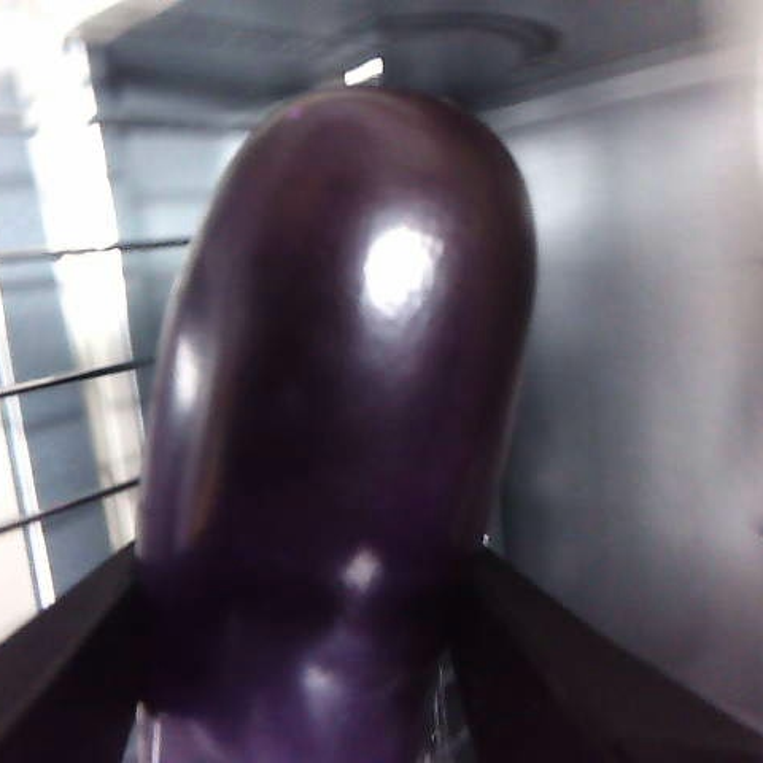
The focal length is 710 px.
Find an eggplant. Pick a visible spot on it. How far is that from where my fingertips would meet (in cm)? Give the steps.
Where the fingertips would meet: pixel (301, 551), depth ≈ 12.3 cm
Eggplant: pixel (331, 398), depth ≈ 8.6 cm
Forward = object depth - fingertip depth = 8.6 - 12.3 = -3.7 cm
Right of the fingertips ≈ 0.3 cm
Down from the fingertips ≈ -2.7 cm
Distance = sqrt(forward^2 + right^2 + down^2) = sqrt((-3.7)^2 + 0.3^2 + (-2.7)^2) = 4.6 cm
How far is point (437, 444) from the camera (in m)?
0.089
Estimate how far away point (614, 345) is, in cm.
27.9
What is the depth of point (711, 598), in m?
0.278
